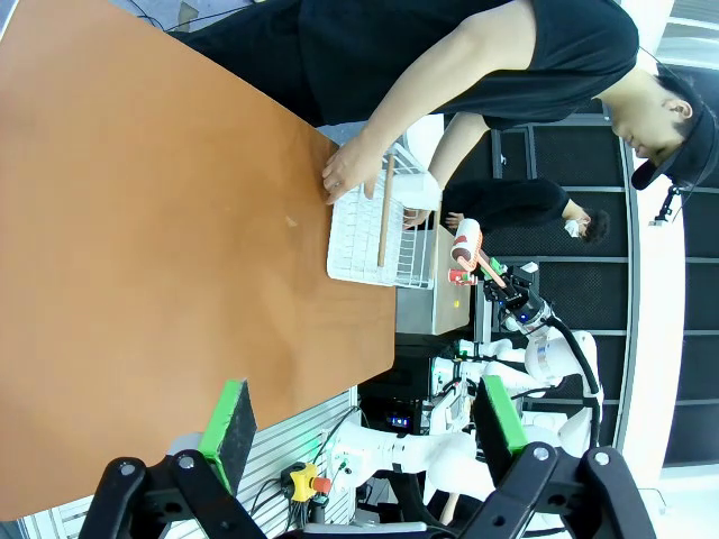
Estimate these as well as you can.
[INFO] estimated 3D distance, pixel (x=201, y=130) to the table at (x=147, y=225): 15.9 centimetres
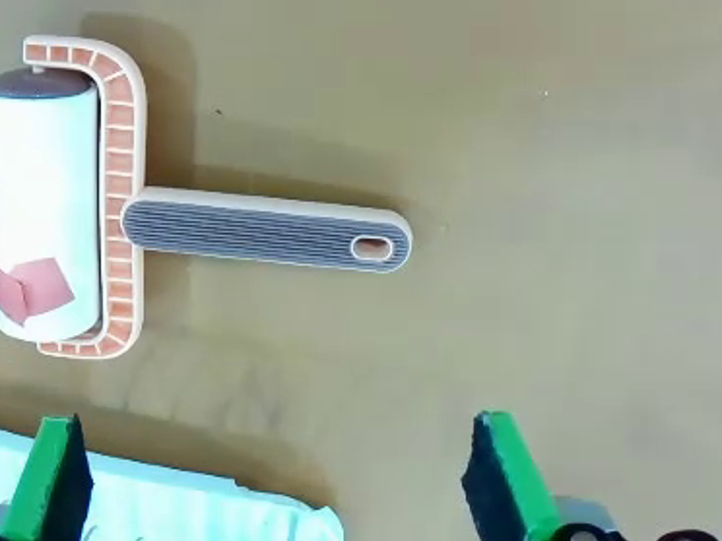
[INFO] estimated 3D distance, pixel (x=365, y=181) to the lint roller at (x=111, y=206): 10.2 centimetres
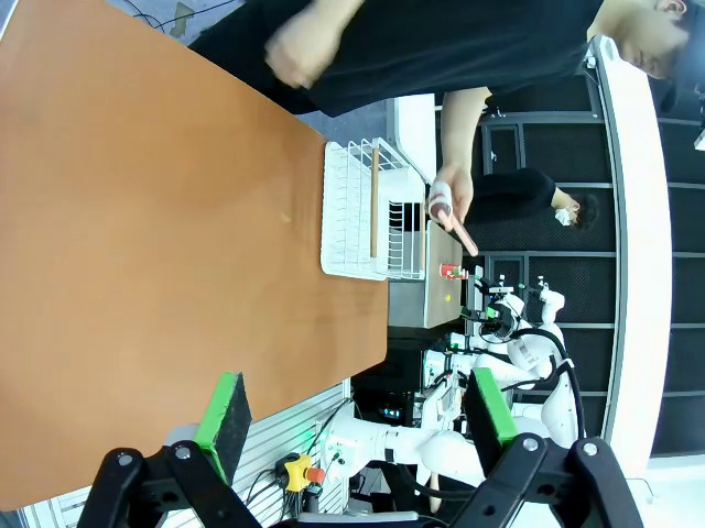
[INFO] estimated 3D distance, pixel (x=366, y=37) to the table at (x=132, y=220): 47.5 centimetres
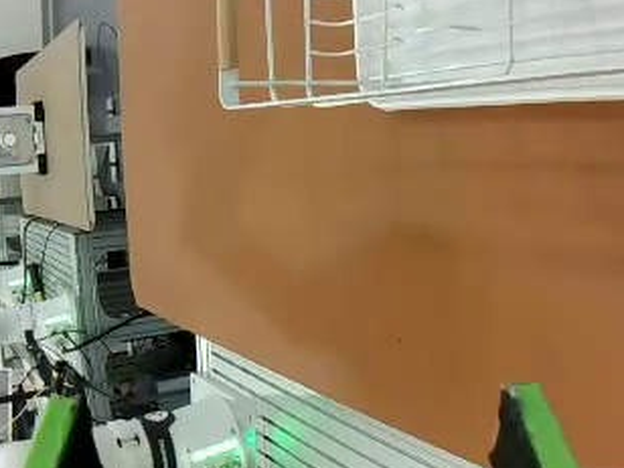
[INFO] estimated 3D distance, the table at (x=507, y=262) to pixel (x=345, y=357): 23.7 centimetres
